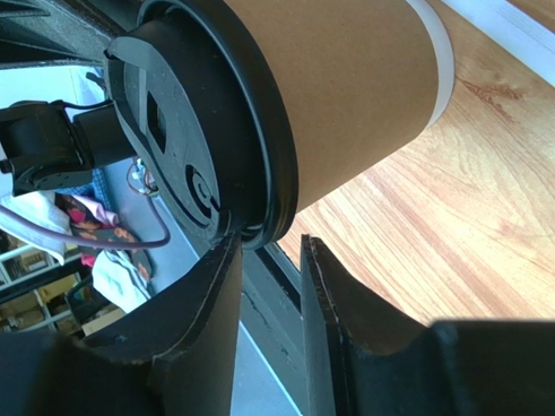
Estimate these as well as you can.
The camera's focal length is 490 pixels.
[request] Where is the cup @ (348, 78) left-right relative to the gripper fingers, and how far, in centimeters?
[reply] 2.4 cm to the right
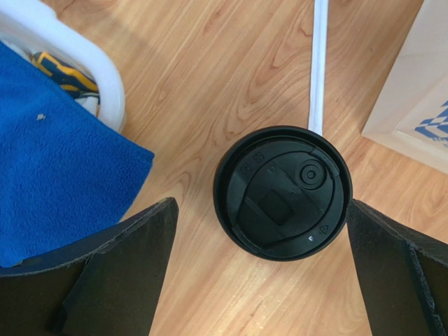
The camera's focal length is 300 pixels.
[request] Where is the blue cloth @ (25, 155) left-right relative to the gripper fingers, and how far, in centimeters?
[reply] 13.1 cm to the left
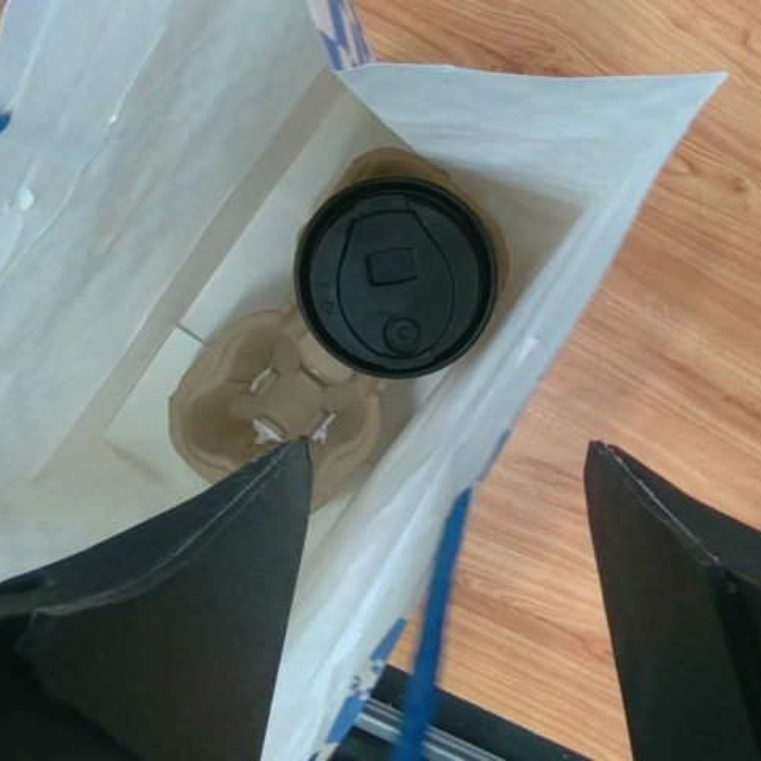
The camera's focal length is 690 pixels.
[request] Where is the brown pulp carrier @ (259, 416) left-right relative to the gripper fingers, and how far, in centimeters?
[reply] 10.9 cm to the left
